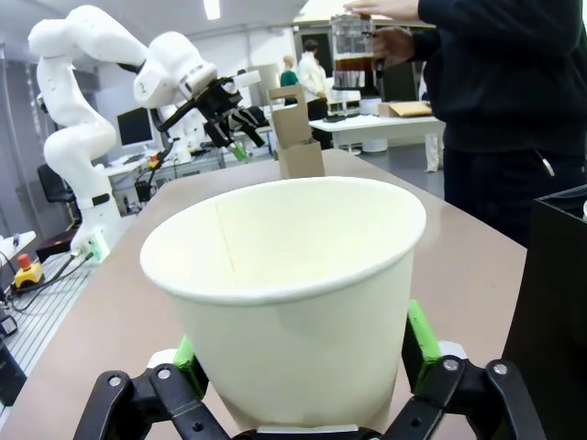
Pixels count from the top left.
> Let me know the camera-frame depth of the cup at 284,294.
Roughly 0.07 metres
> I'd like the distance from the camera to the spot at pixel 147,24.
Roughly 3.94 metres
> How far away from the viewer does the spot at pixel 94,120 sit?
Roughly 0.80 metres
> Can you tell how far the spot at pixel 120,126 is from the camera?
Roughly 2.96 metres
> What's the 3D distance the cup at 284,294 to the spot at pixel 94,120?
Roughly 0.98 metres
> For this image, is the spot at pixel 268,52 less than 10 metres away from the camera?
Yes
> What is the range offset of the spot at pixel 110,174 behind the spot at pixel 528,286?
Roughly 1.97 metres
